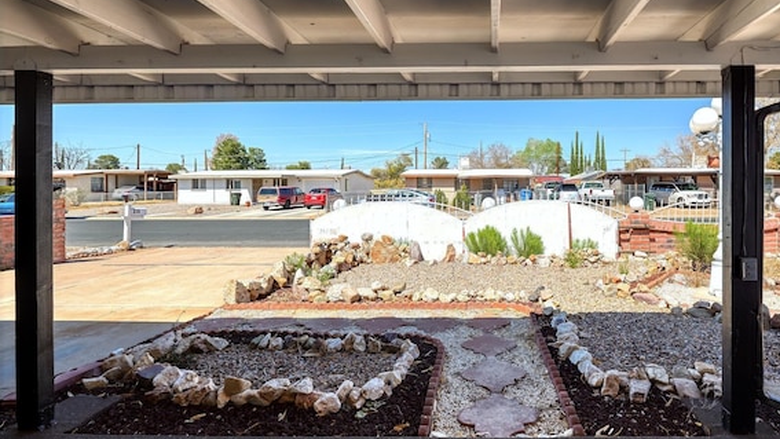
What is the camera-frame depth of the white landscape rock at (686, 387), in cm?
350.4
